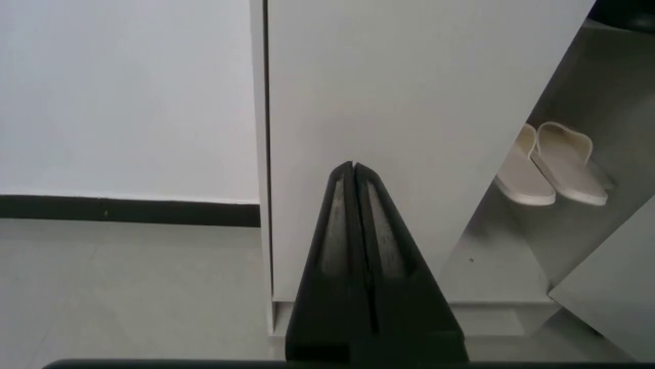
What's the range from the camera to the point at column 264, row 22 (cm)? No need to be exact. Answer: Approximately 16cm.
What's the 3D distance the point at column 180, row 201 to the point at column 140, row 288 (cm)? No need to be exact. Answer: Approximately 13cm.
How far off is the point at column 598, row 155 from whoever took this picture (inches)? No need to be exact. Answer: Approximately 14in.
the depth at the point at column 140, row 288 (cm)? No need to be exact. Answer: Approximately 46cm.
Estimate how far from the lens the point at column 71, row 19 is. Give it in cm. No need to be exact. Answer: Approximately 35cm.
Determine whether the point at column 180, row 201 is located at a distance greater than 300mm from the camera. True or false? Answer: True.
